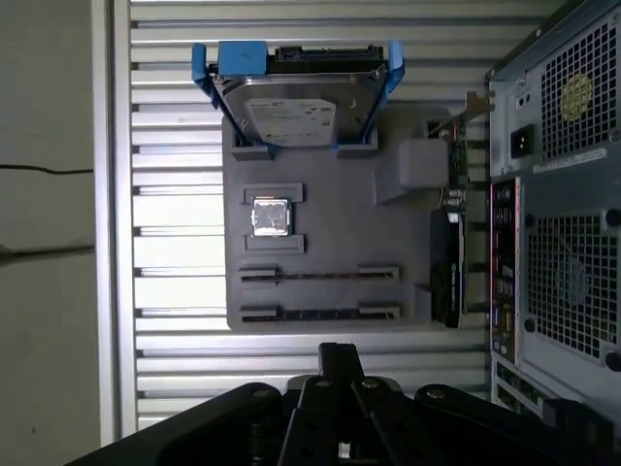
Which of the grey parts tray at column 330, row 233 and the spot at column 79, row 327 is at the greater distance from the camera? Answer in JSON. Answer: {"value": "spot at column 79, row 327"}
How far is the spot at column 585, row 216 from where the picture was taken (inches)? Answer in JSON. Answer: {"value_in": 9.3}
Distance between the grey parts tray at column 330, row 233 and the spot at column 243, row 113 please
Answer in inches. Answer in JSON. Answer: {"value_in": 5.6}
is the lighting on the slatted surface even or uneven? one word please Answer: uneven
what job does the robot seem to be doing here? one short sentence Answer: it seems to be assembling or taking apart a desktop computer.
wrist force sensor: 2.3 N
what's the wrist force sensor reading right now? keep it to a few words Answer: 2.3 newtons
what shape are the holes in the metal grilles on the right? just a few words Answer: small and square
